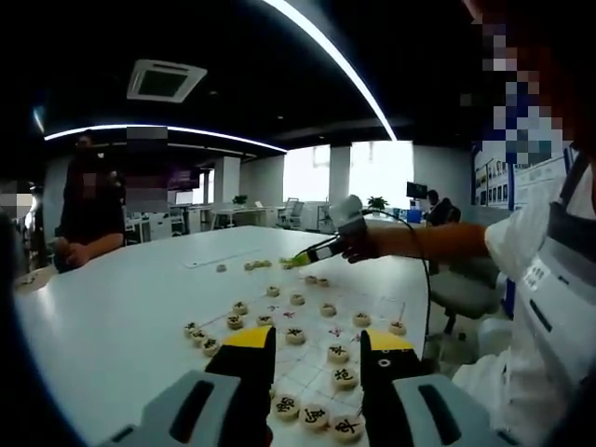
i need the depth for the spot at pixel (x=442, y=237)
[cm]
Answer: It's about 37.2 centimeters away.
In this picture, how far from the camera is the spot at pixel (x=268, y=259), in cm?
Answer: I'd say 60.7 centimeters.
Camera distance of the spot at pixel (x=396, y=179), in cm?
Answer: The depth is 421.0 centimeters.
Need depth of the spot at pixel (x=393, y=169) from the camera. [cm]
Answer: About 421.9 centimeters.
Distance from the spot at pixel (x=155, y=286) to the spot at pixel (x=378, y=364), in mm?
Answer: That's roughly 484 millimeters.
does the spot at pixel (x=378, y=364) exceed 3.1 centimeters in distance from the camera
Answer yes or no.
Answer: yes
